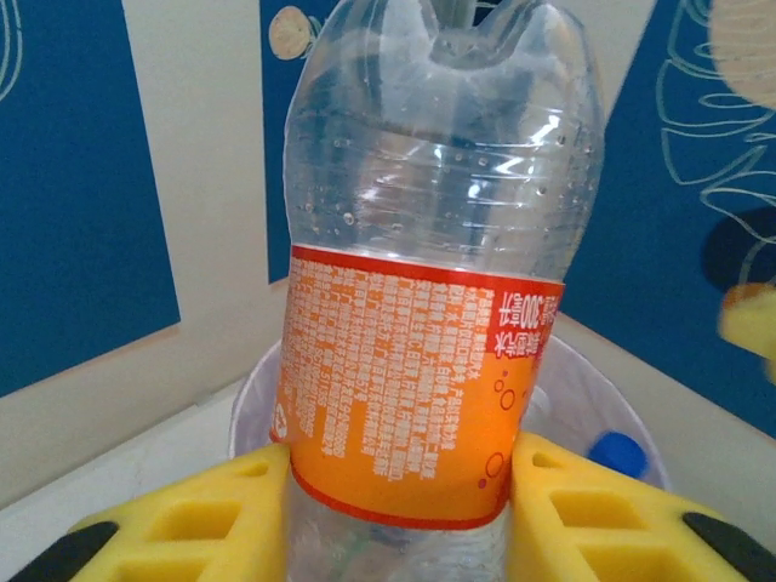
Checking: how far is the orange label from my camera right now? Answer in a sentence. I'd estimate 7.5 cm.
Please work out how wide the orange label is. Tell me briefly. 4.4 cm or so.
